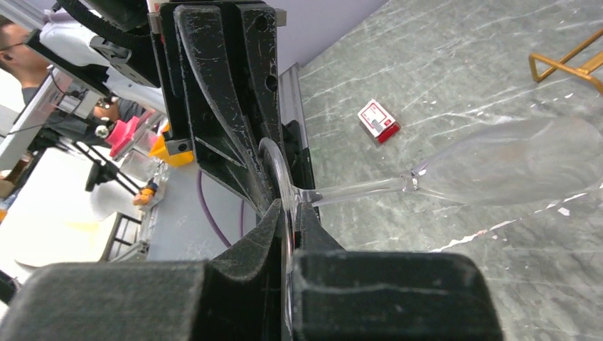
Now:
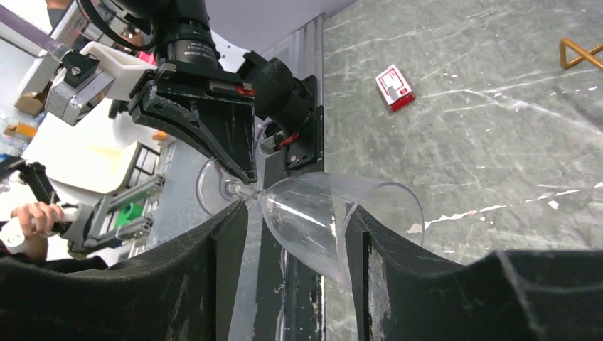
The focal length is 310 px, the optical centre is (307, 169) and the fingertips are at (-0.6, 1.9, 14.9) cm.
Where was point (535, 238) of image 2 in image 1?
[555, 249]
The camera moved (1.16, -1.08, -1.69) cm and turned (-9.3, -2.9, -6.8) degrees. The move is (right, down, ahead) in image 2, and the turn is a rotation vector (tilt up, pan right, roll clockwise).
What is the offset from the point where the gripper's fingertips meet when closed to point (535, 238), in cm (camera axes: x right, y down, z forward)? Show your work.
Match in image 1: (555, 249)
Lens distortion: small
Without the rotation = (555, 249) rotated by (9.3, 2.9, 6.8) degrees = (564, 229)
Disparity in x = 564 - 535 = 29 px
Pixels from centre = 564 - 307 = 257 px
Depth = (focal length * move right - pixels from centre * move ahead) / disparity = (310 * 1.16 - 257 * (-1.69)) / 29 = (359.6 - (-434.33)) / 29 = 793.93 / 29 = 27.4 cm
Right of the camera ~ 20.5 cm
Down from the camera ~ 6.2 cm
Offset = (right, down, depth) - fingertips = (20.5, 6.2, 27.4) - (-0.6, 1.9, 14.9) = (21.1, 4.3, 12.5) cm
Between the fingers? no
